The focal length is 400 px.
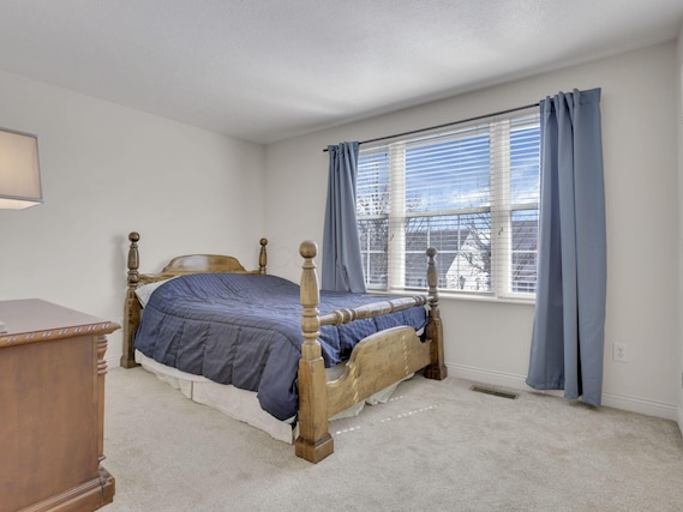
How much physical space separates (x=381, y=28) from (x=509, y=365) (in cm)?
247

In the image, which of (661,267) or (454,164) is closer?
(661,267)

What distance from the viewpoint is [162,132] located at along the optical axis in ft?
12.1

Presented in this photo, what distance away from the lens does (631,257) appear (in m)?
2.58

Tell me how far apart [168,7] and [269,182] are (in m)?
2.59

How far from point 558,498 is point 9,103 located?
4.02 meters

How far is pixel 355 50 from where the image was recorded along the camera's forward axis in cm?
255

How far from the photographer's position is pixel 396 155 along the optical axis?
12.0ft

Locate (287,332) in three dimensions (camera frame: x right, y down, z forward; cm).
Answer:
(-28, 40, 205)

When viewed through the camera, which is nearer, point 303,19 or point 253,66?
point 303,19

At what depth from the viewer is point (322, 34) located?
2.36 m

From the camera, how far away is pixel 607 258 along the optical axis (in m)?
2.65

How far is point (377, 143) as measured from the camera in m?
3.73

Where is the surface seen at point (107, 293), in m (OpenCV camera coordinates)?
(-2.00, 0.32, 3.34)

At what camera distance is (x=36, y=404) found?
4.17 feet

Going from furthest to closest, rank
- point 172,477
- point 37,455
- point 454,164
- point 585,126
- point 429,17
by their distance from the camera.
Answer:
1. point 454,164
2. point 585,126
3. point 429,17
4. point 172,477
5. point 37,455

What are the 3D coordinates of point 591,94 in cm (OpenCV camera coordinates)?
(162, -105, 267)

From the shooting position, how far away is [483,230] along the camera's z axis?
10.5 feet

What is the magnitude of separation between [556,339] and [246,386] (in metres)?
2.06

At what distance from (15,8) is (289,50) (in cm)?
148

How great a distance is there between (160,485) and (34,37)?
2596 mm

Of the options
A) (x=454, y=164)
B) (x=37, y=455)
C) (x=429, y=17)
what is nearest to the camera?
(x=37, y=455)

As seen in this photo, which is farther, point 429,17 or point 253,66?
point 253,66
